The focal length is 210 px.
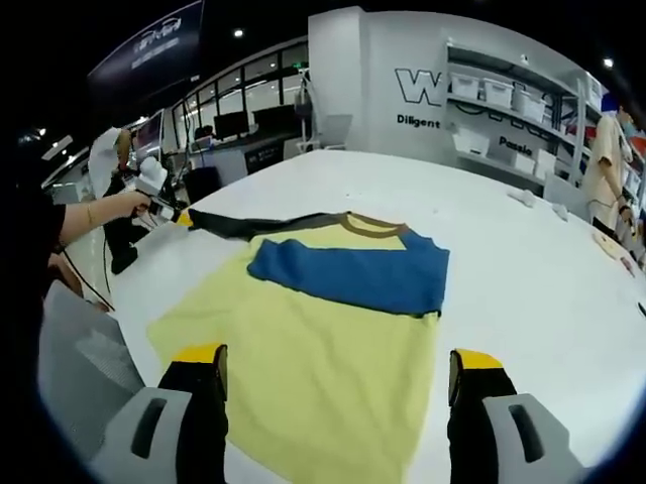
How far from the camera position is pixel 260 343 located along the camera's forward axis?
22.2 centimetres

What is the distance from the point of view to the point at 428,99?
1.83 metres

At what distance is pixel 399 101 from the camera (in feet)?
6.57

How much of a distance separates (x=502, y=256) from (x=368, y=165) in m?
0.63

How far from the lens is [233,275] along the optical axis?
0.31 metres

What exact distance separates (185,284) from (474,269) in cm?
49.8

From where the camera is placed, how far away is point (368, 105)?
2.15m

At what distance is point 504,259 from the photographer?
32.1 centimetres

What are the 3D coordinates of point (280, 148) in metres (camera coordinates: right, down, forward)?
(-0.640, -1.217, 2.225)

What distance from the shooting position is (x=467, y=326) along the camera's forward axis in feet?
0.74

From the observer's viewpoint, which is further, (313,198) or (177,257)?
(313,198)

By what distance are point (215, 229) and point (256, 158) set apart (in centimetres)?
196.1

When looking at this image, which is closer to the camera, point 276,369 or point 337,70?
point 276,369

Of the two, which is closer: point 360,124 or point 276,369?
point 276,369

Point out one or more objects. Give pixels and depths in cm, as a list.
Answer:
- single garment [332, 332]: 23.4 cm

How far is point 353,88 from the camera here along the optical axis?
1.92m

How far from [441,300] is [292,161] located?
0.89 meters

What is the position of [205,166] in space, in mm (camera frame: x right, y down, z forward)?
(-1630, -1082, 2168)
